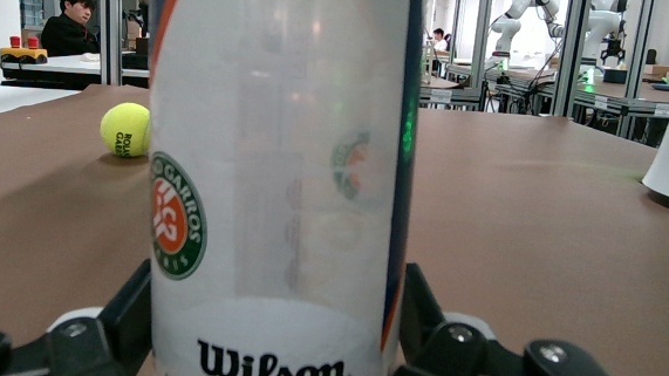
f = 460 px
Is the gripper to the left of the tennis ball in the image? No
